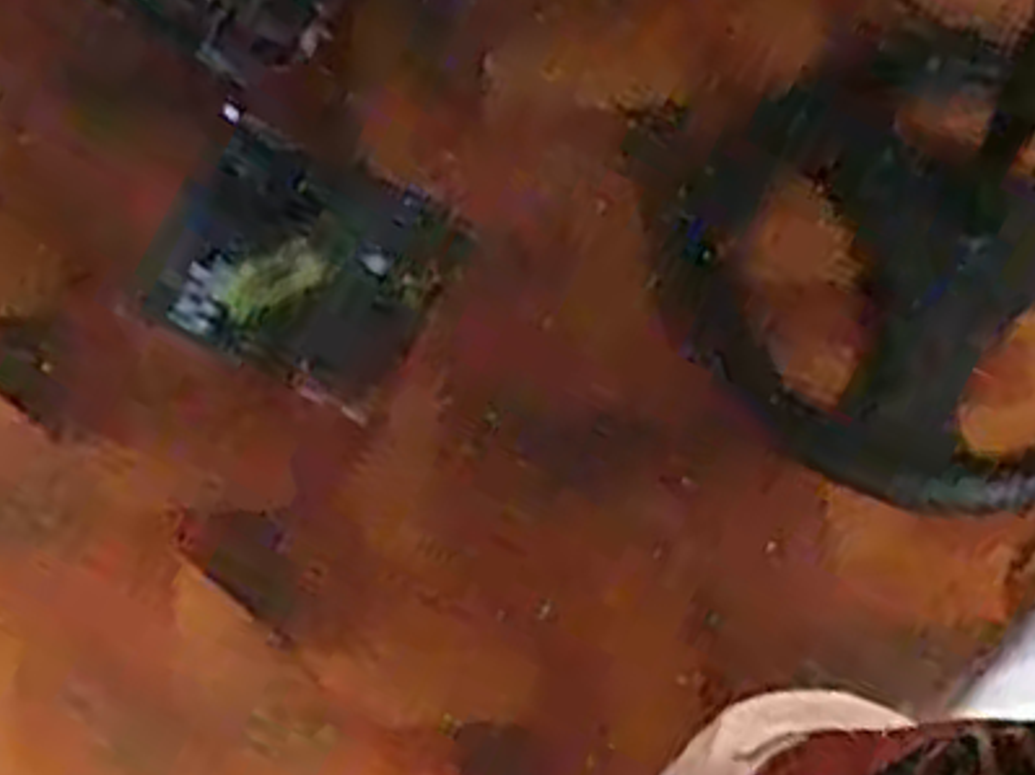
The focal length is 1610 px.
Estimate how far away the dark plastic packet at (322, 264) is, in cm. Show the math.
Edge pixels: (174, 212), (423, 325)
Real size ≈ 25.5 cm
Apparent size = √((423 − 174)² + (325 − 212)²) = 273 px
Depth = focal length × real size / apparent size = 1610 × 25.5 / 273 = 150.4 cm
